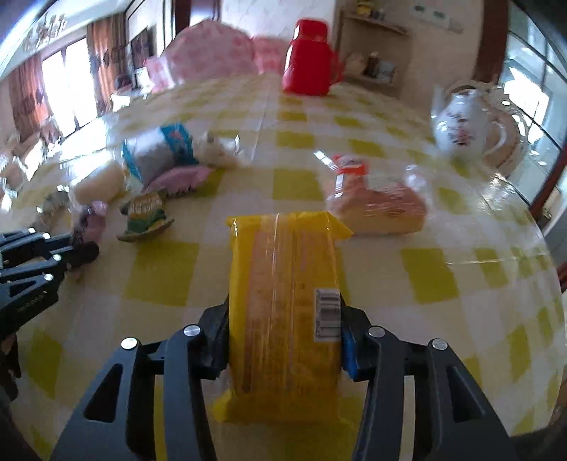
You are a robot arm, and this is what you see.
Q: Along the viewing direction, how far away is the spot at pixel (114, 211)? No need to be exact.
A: 0.18 metres.
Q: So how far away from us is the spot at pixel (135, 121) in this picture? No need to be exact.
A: It's 0.37 metres away.
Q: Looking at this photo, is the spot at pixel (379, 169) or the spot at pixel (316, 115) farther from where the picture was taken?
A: The spot at pixel (316, 115) is further away.
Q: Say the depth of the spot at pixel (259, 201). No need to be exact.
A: 0.20 metres or so.
